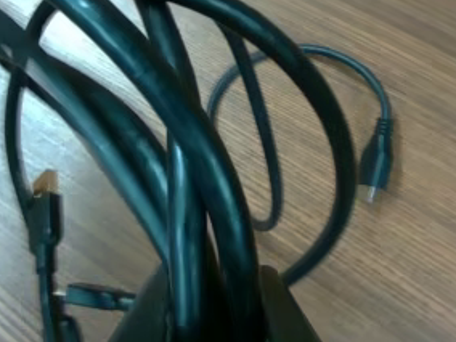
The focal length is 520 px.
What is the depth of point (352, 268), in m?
0.303
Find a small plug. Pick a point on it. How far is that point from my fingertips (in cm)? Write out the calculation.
Where the fingertips would meet: at (220, 291), depth: about 9.5 cm
Small plug: at (378, 154), depth: about 31.4 cm
Ahead = object depth - fingertip depth = 31.4 - 9.5 = 21.9 cm
Right of the fingertips: about 9.5 cm
Down from the fingertips: about -0.2 cm
Total distance = sqrt(ahead^2 + right^2 + down^2) = sqrt(21.9^2 + 9.5^2 + (-0.2)^2) = 23.9 cm
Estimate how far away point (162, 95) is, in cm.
6.9
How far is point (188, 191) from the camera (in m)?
0.072
